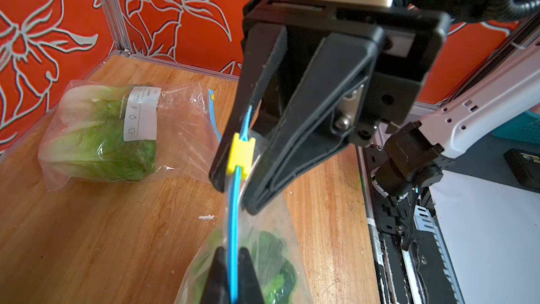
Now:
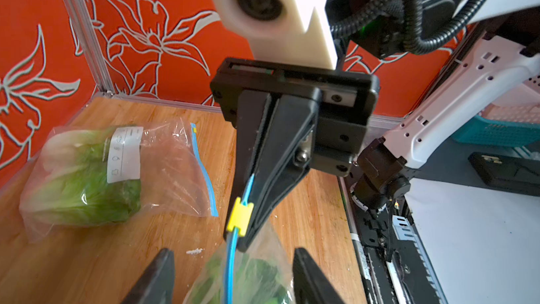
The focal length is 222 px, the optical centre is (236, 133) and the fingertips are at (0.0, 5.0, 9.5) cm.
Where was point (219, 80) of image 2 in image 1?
[254, 15]
